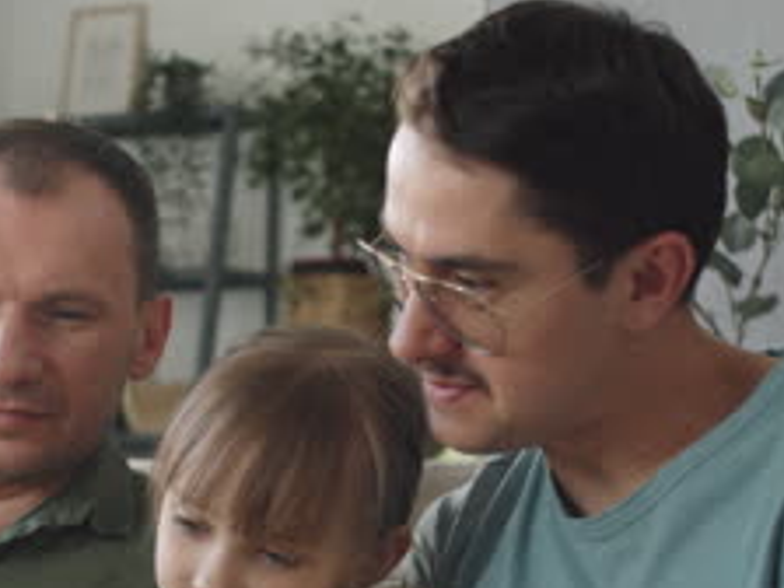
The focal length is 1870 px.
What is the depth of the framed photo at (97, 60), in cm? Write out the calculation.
Edge pixels: (111, 4), (96, 116)
Real size ≈ 36.8 cm
Size in pixels = sqrt((111 - 96)^2 + (116 - 4)^2) = 113 px
Depth = focal length * real size / size in pixels = 1870 * 36.8 / 113 = 609.0 cm
